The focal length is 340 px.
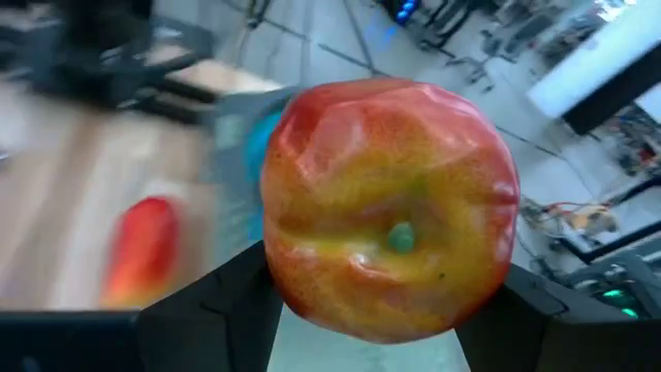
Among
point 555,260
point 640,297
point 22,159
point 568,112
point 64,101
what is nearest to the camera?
point 22,159

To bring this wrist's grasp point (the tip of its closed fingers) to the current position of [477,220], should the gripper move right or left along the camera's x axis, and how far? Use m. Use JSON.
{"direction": "right", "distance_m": 0.018}

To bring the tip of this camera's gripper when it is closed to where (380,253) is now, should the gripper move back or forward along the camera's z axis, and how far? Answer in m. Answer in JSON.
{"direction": "back", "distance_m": 0.041}

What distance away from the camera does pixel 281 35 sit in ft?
8.693

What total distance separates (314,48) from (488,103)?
2.373 metres

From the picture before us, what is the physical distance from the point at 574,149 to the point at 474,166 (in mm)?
5131

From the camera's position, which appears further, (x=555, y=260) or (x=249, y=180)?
(x=555, y=260)

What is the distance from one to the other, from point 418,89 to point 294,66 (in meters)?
2.578

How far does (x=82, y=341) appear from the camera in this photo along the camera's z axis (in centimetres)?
3.6

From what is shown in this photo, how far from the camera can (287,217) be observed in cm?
7.0

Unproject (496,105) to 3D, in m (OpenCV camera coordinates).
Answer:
(2.013, -1.011, 4.095)

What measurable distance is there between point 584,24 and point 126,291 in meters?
5.398

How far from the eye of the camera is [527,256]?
2.517m

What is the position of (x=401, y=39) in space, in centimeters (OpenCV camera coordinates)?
(84.9, -181.6, 409.3)

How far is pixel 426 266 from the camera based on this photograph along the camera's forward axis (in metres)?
0.067

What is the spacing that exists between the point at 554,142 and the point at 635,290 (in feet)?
8.661

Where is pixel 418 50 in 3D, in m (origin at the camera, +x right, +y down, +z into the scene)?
(1.098, -1.745, 4.225)

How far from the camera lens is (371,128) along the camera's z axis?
65 millimetres

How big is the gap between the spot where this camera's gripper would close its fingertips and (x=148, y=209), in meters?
0.287

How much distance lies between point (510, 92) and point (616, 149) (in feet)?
4.677

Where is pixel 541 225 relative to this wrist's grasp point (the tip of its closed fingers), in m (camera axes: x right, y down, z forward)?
(1.813, 0.304, 2.792)

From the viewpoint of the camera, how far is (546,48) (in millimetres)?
4371

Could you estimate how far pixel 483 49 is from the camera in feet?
15.321

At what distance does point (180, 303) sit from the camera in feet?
0.200

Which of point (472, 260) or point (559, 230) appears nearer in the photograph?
point (472, 260)

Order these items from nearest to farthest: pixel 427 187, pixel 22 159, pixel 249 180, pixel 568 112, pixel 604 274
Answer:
1. pixel 427 187
2. pixel 249 180
3. pixel 22 159
4. pixel 604 274
5. pixel 568 112

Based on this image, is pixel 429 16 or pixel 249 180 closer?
pixel 249 180
